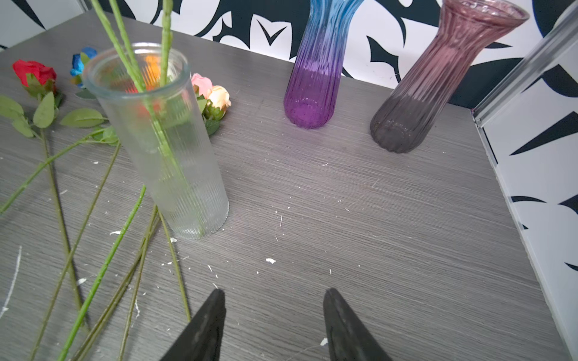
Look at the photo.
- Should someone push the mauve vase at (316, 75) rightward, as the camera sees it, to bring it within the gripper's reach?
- no
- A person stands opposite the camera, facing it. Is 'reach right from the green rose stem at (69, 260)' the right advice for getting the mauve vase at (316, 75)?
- no
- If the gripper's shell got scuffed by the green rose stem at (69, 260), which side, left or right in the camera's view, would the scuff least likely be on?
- right
